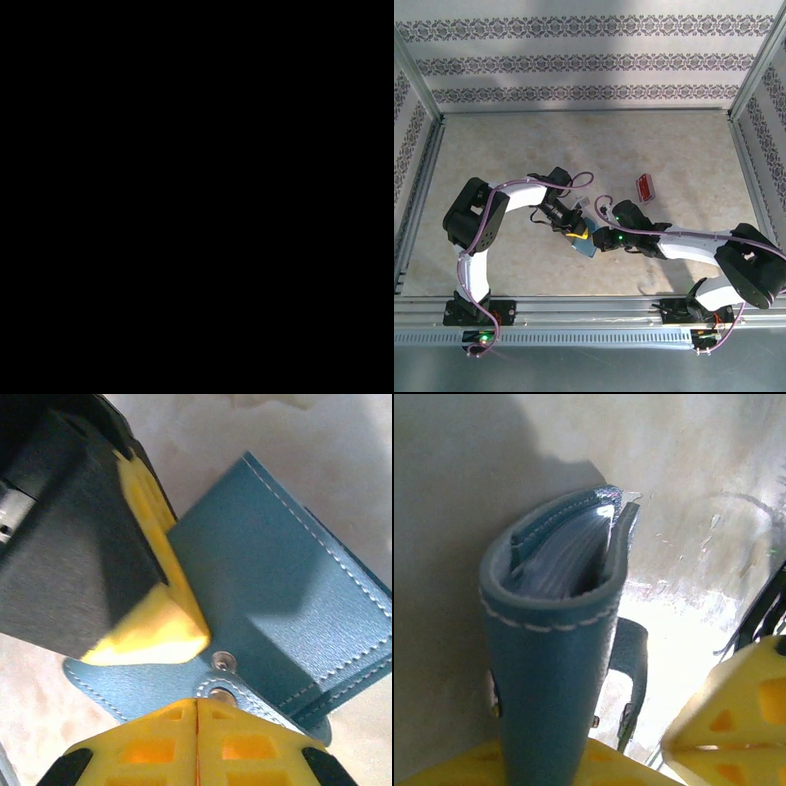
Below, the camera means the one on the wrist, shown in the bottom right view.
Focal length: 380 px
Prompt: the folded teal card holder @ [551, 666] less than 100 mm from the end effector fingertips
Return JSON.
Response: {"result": true}

